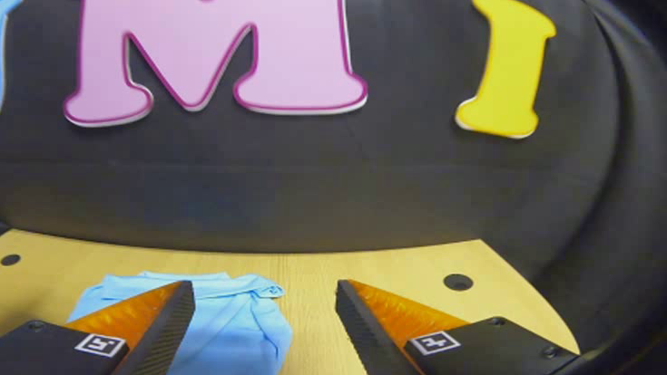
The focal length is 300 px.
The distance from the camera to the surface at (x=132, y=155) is 12.2 in.
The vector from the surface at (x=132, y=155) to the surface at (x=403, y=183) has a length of 15.3 in.
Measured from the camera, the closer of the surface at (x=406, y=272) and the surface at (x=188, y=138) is the surface at (x=188, y=138).
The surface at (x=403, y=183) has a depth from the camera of 17.1 in.
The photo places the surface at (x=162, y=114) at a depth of 11.4 in.
